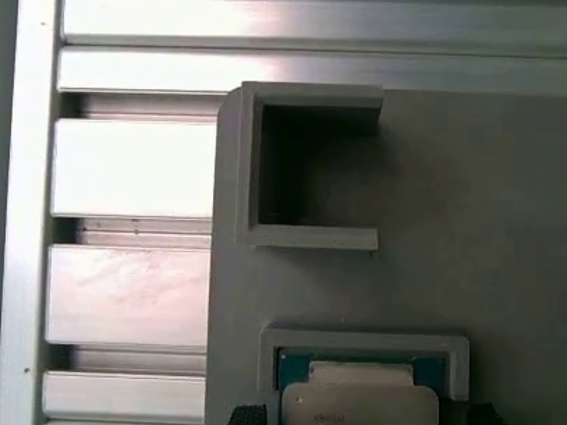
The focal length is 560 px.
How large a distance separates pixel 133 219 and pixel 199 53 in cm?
5.7

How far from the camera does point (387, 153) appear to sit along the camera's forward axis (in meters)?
0.165

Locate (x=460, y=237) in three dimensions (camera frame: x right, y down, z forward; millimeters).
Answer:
(53, 7, 161)

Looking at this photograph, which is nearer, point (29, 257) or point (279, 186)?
point (279, 186)

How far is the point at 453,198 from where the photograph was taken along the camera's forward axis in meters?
0.162

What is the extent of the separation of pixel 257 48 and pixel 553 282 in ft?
0.383

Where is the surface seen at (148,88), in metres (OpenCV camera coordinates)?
(-0.043, -0.040, 0.181)

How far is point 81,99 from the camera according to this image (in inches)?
7.31

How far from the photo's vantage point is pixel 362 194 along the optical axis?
16.5 centimetres

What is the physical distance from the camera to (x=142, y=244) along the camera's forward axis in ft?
0.595

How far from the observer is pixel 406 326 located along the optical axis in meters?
0.162

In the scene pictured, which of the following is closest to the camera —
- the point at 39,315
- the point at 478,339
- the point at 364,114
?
the point at 364,114

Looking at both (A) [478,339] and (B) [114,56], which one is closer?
(A) [478,339]

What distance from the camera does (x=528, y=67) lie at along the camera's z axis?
0.168 meters

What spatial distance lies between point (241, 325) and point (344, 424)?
41 millimetres

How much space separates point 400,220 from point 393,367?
42 millimetres

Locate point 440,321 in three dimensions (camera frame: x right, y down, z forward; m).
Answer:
(0.047, 0.032, 0.161)

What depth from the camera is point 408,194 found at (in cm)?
16.4

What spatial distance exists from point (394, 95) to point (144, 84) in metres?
0.080

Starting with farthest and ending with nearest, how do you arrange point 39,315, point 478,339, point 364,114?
1. point 39,315
2. point 478,339
3. point 364,114

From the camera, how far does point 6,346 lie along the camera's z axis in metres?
0.182

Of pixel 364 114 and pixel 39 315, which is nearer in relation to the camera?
pixel 364 114

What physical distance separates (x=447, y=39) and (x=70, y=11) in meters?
0.122
